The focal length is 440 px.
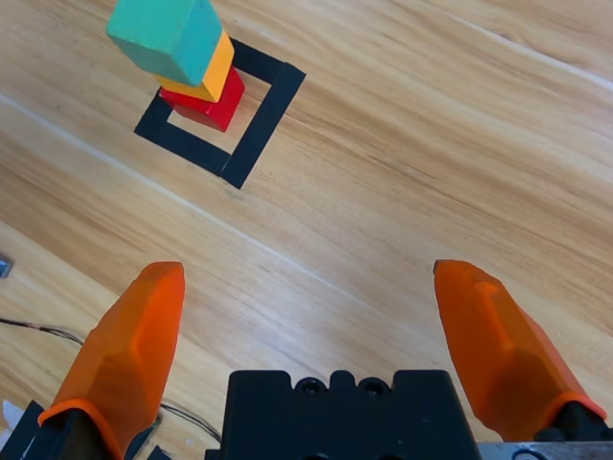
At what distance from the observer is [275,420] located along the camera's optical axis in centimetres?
7.3

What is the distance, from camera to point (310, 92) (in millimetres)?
336

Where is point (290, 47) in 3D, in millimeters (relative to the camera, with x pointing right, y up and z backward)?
(-12, 141, -342)

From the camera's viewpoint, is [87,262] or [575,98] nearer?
[575,98]

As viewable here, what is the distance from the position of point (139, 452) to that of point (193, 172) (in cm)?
22.0

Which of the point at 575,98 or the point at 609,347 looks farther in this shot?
the point at 575,98

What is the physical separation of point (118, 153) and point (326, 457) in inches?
13.19

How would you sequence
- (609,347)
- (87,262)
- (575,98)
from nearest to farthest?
1. (609,347)
2. (575,98)
3. (87,262)

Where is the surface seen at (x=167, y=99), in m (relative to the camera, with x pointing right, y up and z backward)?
(-0.096, 0.091, -0.303)

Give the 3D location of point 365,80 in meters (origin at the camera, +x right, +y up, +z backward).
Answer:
(0.044, 0.112, -0.332)

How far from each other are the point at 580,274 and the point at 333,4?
0.875ft

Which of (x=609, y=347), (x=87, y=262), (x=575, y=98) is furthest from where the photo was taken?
(x=87, y=262)

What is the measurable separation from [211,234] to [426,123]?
7.08 inches

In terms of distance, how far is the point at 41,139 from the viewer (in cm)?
35.7

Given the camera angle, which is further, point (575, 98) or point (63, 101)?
point (63, 101)

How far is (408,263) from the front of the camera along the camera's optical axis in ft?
1.030

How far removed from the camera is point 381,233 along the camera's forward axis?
318mm

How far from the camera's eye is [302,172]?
1.082 ft

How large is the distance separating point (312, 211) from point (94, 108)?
0.656ft

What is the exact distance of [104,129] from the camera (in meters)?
0.351

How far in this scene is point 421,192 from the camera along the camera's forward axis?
0.319 meters

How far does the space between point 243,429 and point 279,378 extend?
0.041ft

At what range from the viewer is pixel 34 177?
13.91 inches
